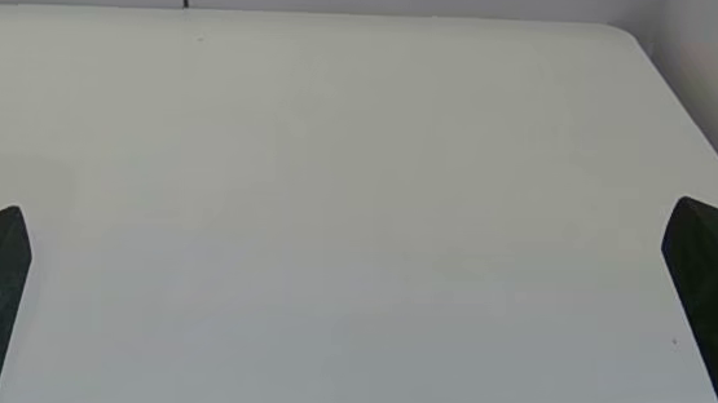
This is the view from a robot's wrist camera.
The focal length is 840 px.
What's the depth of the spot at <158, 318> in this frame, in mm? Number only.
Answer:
381
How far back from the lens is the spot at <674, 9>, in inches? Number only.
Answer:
28.0
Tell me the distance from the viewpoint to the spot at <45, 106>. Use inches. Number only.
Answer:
21.5
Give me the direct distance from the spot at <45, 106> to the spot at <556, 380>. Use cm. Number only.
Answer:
37.3
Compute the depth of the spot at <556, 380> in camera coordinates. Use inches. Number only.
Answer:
14.6
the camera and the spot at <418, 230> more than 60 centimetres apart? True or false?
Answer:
false
